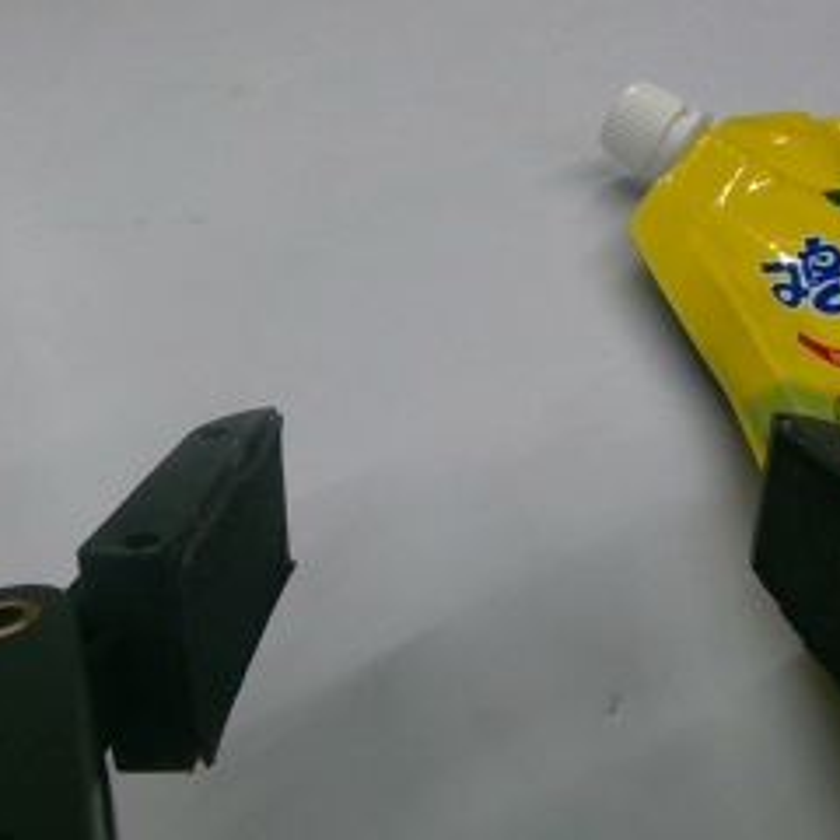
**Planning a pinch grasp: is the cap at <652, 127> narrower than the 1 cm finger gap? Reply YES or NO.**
NO

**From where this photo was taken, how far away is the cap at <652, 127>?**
About 18.6 cm from the camera.

